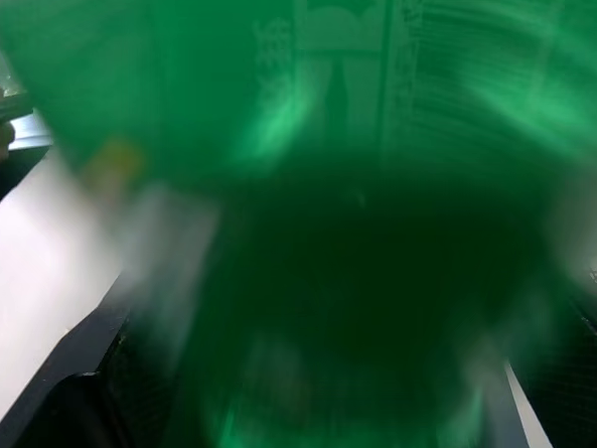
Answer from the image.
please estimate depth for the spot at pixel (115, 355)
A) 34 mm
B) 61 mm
B
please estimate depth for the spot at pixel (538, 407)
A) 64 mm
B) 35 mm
A
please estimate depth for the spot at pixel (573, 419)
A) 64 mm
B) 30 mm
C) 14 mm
A
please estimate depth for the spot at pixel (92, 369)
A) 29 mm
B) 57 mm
B
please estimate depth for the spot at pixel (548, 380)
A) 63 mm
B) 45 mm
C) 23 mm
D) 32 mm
A
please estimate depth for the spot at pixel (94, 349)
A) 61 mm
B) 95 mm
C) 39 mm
A
